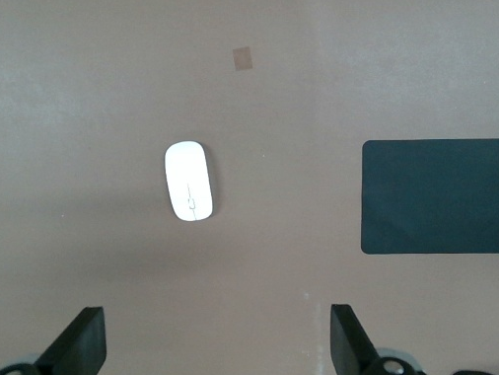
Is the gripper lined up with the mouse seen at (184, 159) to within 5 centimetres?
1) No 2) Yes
1) No

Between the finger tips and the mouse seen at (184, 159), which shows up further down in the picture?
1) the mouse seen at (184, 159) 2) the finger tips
2) the finger tips

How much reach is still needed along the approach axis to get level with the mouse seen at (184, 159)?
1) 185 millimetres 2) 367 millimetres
2) 367 millimetres

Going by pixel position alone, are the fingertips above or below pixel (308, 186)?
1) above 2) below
2) below

